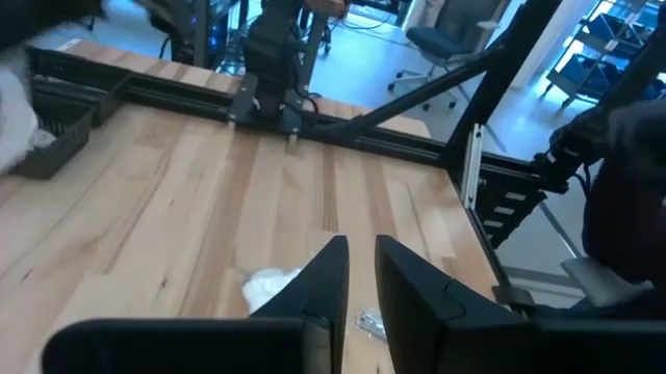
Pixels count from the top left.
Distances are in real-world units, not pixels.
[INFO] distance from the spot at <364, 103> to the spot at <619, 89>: 218.0 centimeters.
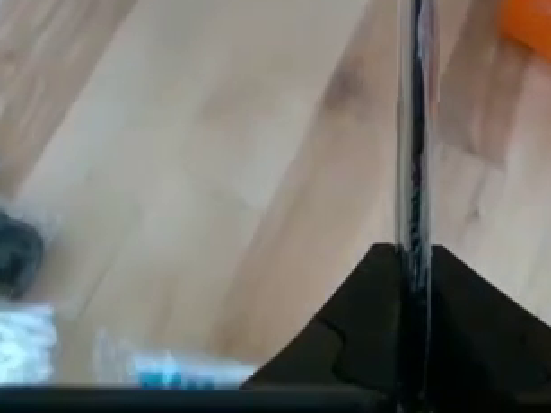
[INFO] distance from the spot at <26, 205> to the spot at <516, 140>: 19.9 centimeters.
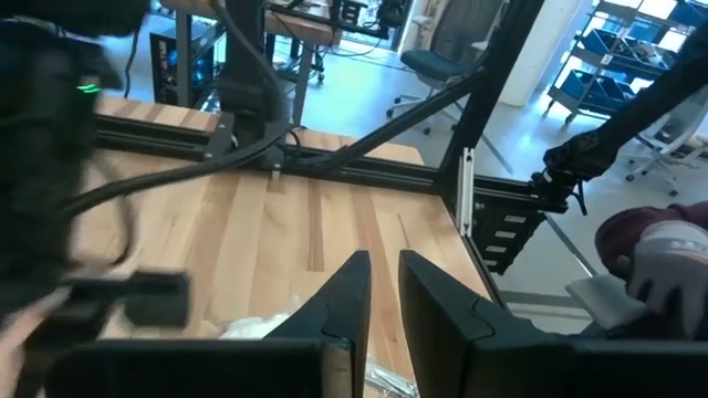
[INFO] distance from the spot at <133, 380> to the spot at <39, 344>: 20.3 centimeters.
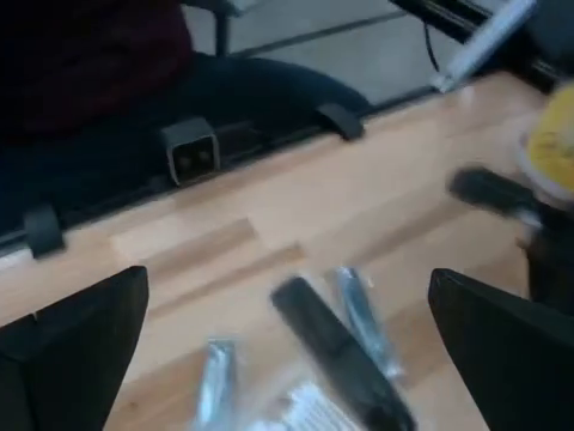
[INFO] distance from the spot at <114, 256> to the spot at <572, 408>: 29.7 centimeters.
